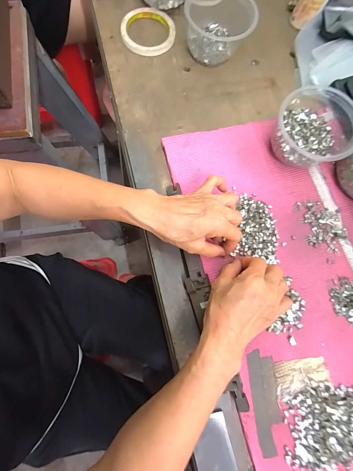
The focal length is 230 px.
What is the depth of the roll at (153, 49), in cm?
41.8
